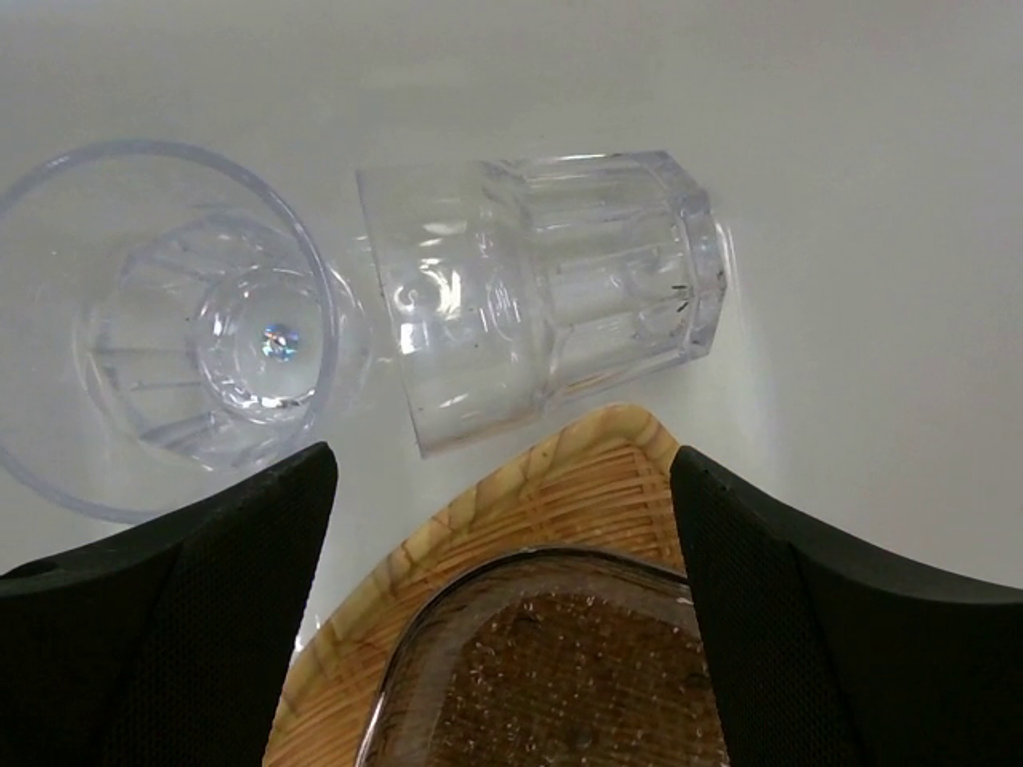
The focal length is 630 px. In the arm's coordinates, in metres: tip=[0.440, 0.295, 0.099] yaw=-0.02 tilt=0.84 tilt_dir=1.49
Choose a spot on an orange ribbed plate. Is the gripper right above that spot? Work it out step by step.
Orange ribbed plate: at (528, 500)
Going straight down, the gripper lands at: (496, 428)
Error right in the image: about 0.009 m
Error up in the image: about -0.020 m
Image right, in the arm's axes = (cos(yaw), sin(yaw)) = (cos(-0.02), sin(-0.02)) = (1.000, -0.020)
Image up, in the arm's axes = (-sin(yaw), cos(yaw)) = (0.020, 1.000)
Move = error right * image right + error up * image up = 0.009 * (1.000, -0.020) + (-0.020) * (0.020, 1.000) = (0.009, -0.020) m
Goal = tip + move = (0.440, 0.295) + (0.009, -0.020) = (0.449, 0.275) m
Length of the move = sqrt(0.009^2 + (-0.020)^2) = 0.022 m
Lined up (within 0.02 m)? 0.022 >= 0.02, so no
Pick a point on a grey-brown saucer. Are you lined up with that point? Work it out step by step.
Grey-brown saucer: at (552, 673)
Going straight down, the gripper lands at: (496, 428)
Error right in the image: about 0.019 m
Error up in the image: about -0.078 m
Image right, in the arm's axes = (cos(yaw), sin(yaw)) = (cos(-0.02), sin(-0.02)) = (1.000, -0.020)
Image up, in the arm's axes = (-sin(yaw), cos(yaw)) = (0.020, 1.000)
Move = error right * image right + error up * image up = 0.019 * (1.000, -0.020) + (-0.078) * (0.020, 1.000) = (0.017, -0.078) m
Goal = tip + move = (0.440, 0.295) + (0.017, -0.078) = (0.457, 0.217) m
Length of the move = sqrt(0.017^2 + (-0.078)^2) = 0.080 m
Lined up (within 0.02 m)? 0.080 >= 0.02, so no
